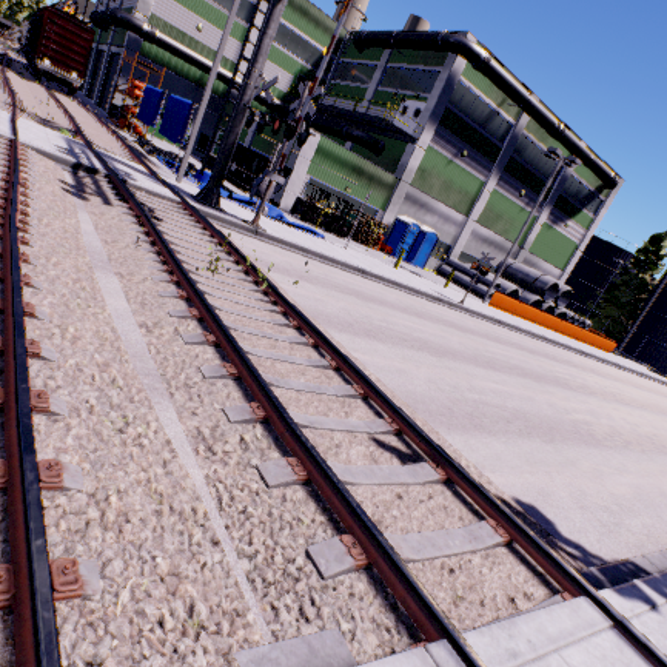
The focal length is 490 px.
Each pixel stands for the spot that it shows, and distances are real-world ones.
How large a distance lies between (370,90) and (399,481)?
4147cm

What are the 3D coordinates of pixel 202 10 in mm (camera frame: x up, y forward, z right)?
(24604, 40157, -9868)

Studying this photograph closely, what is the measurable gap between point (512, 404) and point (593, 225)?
44941 millimetres

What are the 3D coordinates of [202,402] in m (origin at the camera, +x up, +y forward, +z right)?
(-0.77, 5.39, -1.40)

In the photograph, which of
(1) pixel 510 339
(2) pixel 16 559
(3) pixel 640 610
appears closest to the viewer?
(2) pixel 16 559

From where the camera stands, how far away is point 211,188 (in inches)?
708

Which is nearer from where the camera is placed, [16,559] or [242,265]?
[16,559]

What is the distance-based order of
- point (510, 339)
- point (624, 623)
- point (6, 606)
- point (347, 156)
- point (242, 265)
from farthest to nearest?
1. point (347, 156)
2. point (510, 339)
3. point (242, 265)
4. point (624, 623)
5. point (6, 606)

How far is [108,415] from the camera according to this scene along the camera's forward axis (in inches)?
175

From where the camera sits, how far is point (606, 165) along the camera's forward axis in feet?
151

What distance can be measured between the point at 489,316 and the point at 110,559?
25.2m

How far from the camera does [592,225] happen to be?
48662 millimetres

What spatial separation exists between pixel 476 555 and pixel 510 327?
80.2ft

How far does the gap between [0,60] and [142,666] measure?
53060 millimetres

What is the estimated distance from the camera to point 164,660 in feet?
8.30

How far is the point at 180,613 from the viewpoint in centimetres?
286

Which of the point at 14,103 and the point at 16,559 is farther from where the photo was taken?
the point at 14,103

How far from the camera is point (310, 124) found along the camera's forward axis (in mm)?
42909

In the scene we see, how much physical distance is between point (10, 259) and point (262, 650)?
18.8 ft

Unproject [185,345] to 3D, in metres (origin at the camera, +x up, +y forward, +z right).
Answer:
(-0.18, 6.53, -1.91)

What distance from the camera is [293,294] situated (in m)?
12.2

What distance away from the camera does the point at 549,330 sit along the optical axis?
3638 cm

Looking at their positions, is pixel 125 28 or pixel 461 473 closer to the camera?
pixel 461 473
